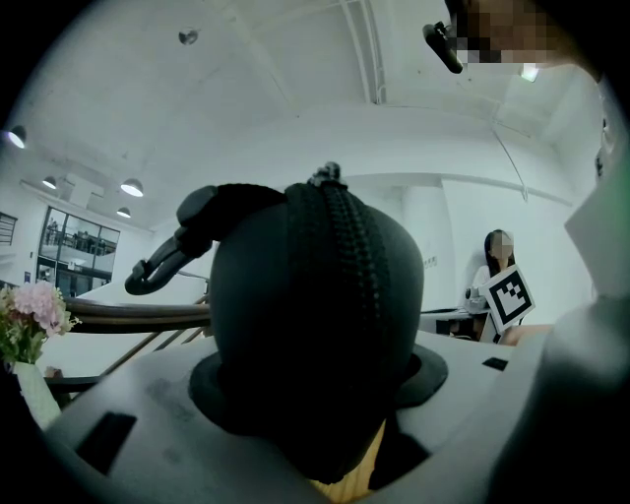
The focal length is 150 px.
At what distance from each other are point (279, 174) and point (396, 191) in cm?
262.4

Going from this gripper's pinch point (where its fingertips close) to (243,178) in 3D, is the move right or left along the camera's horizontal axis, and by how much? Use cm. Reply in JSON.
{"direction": "left", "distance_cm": 103.6}

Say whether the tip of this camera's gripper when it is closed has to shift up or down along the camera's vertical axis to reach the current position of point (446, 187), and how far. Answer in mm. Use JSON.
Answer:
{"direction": "up", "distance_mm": 612}

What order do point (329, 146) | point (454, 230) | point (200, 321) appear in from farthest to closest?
point (329, 146)
point (454, 230)
point (200, 321)

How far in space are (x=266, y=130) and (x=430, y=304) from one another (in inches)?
128.30

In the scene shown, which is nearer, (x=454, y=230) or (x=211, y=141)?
(x=454, y=230)

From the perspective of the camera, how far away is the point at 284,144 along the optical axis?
5.577 feet

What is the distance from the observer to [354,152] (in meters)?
1.328

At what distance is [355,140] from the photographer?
1.359 meters

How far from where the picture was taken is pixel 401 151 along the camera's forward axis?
1165 mm

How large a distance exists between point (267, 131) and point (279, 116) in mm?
309

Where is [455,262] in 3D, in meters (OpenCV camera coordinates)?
(1.044, 0.086, 0.895)

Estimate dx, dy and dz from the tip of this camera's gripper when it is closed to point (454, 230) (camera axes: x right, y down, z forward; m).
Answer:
(1.075, -0.214, 0.825)

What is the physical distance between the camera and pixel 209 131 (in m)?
1.900

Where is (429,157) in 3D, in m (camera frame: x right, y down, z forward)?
(1.042, -0.880, 1.058)

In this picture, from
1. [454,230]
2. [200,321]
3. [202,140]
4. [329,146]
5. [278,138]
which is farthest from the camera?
[202,140]

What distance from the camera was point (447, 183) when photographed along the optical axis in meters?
1.008

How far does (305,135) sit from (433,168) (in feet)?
4.993

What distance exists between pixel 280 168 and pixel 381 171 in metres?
1.137

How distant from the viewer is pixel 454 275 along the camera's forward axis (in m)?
0.909

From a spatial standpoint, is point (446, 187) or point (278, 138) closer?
point (446, 187)

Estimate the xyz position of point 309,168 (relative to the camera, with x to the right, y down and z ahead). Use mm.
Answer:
(-90, -876, 1464)

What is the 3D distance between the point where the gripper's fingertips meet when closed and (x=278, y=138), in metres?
2.422

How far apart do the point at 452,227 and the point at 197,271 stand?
12.365 ft

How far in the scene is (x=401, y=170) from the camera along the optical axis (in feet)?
3.700

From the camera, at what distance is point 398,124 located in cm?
123.4

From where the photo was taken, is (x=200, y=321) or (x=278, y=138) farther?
(x=278, y=138)
